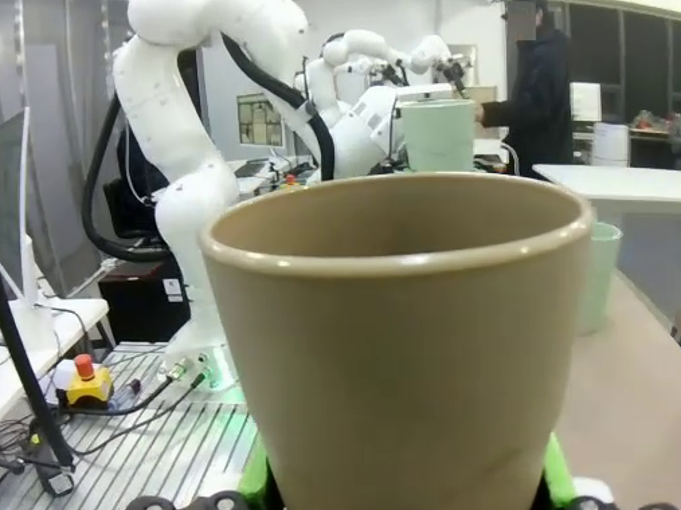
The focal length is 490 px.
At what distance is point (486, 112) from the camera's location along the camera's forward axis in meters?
2.251

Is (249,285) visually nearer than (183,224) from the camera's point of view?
Yes

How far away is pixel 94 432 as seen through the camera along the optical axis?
75.6 cm

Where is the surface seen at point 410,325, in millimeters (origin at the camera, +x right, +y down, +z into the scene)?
(9, 9, 60)

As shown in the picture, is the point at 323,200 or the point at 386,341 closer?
the point at 386,341

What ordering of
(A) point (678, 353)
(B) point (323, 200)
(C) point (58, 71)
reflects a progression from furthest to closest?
(C) point (58, 71)
(A) point (678, 353)
(B) point (323, 200)

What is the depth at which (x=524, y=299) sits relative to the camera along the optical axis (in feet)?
0.202

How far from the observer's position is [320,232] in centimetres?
12.1

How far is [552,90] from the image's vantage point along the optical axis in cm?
207.3

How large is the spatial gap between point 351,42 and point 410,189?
2119 millimetres

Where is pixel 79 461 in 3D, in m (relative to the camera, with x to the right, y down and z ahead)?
(-0.453, 0.341, 0.685)

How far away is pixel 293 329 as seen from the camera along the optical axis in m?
0.065

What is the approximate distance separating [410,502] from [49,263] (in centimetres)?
432.2

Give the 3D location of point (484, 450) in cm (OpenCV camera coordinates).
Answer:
(2.3, 3.1, 7.0)

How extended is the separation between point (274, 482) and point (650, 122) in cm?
650.5

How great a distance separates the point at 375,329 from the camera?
0.199 ft

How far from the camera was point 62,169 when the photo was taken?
3747 millimetres

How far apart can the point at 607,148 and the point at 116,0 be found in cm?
551.4

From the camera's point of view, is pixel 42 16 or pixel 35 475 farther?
pixel 42 16

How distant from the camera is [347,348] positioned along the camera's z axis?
0.063 metres

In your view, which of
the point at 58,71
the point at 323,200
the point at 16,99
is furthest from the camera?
the point at 58,71

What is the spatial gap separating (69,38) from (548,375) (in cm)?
478.7

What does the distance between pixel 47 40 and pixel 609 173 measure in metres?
4.246
